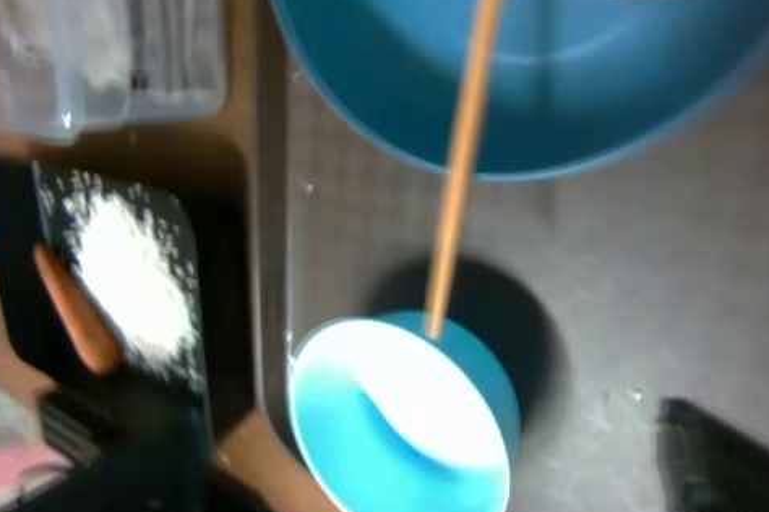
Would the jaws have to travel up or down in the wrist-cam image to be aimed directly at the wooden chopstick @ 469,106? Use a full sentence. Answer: Seen from the hand camera, aiming at the wooden chopstick @ 469,106 calls for a shift up.
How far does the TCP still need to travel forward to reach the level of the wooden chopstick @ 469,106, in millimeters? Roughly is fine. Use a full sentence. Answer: Looking down the gripper's axis, the fingertips are behind the wooden chopstick @ 469,106 by 149 mm.
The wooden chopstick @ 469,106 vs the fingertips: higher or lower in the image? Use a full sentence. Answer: In the image, the wooden chopstick @ 469,106 appears higher than the fingertips.
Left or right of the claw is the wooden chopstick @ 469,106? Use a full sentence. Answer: The wooden chopstick @ 469,106 lies to the gripper's right.
